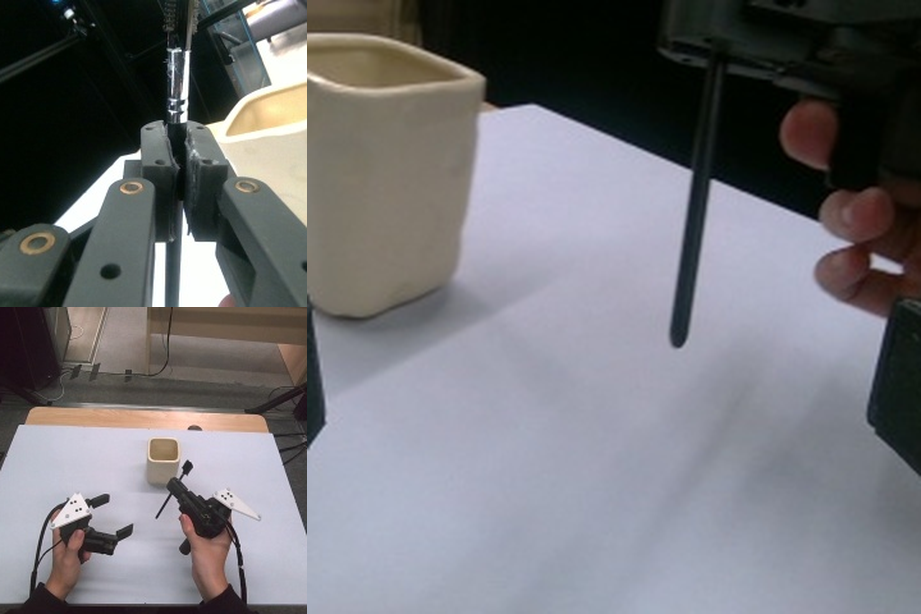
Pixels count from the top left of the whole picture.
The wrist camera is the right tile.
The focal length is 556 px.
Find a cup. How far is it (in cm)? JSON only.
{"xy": [359, 164], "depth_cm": 21.0}
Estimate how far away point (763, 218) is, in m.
0.46
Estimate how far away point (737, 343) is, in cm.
30.6
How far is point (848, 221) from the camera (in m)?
0.19
